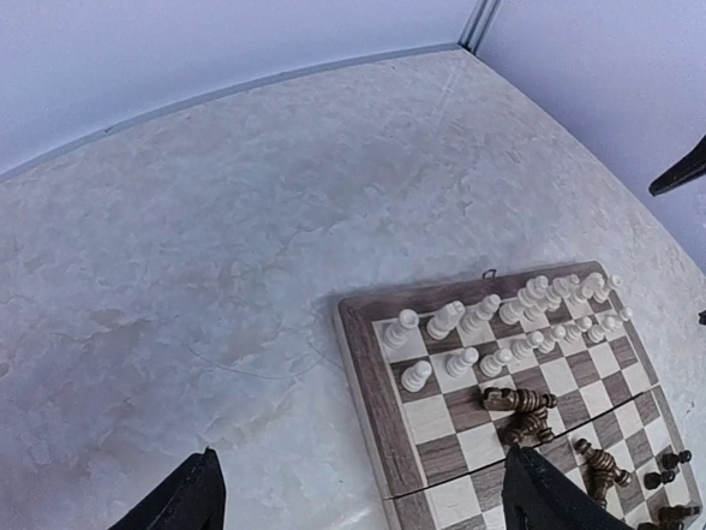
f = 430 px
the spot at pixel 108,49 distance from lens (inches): 13
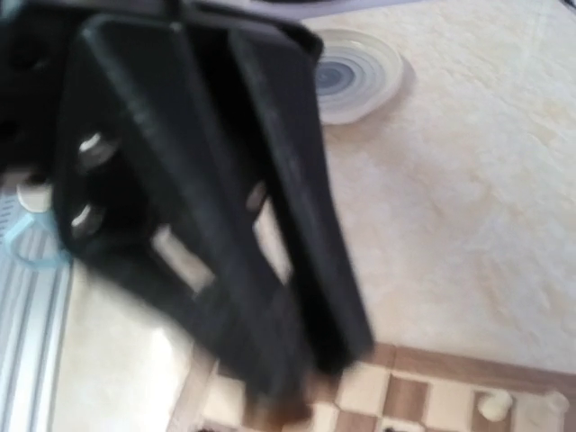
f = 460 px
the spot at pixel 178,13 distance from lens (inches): 4
